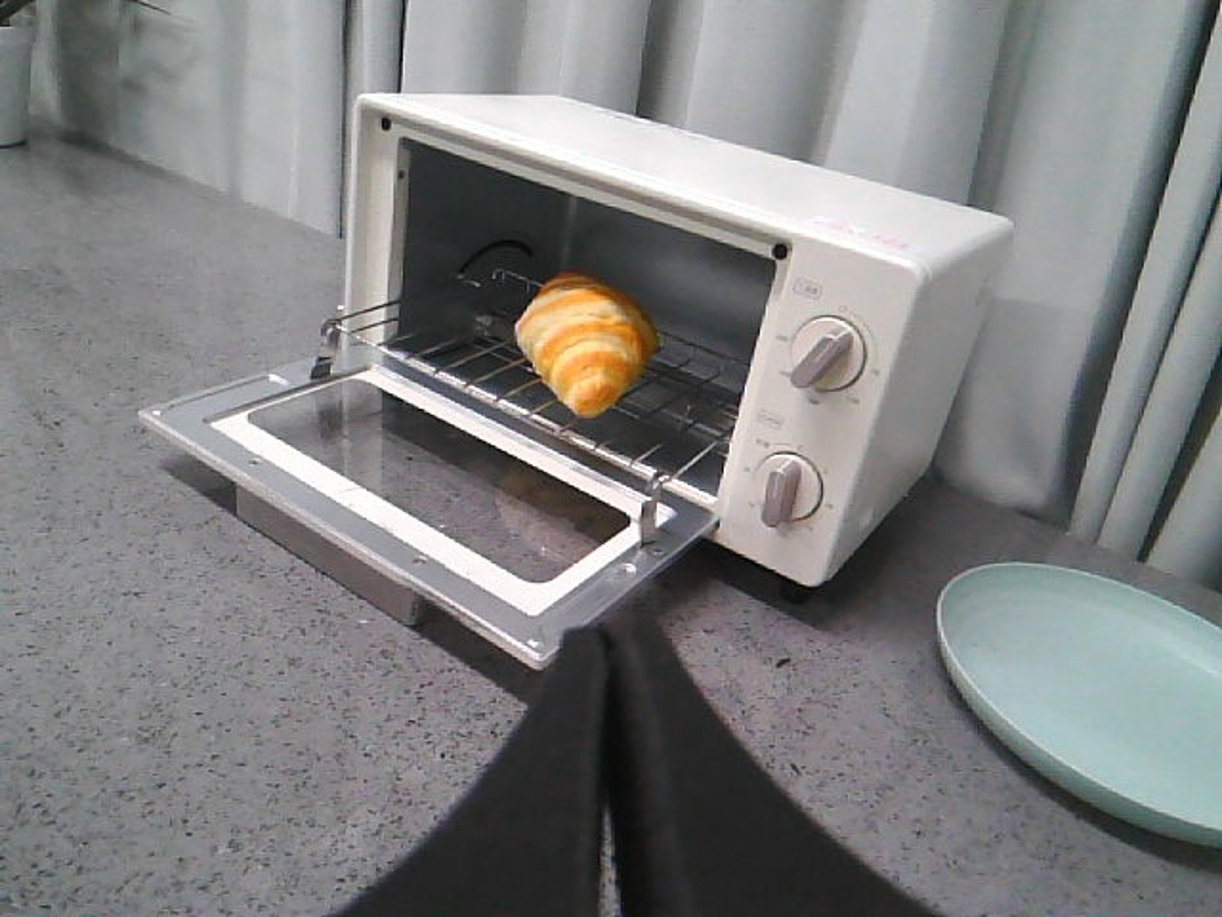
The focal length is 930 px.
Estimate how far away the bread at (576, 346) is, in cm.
57.1
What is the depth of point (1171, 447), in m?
0.637
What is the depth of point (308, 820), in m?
0.343
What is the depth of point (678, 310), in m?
0.729
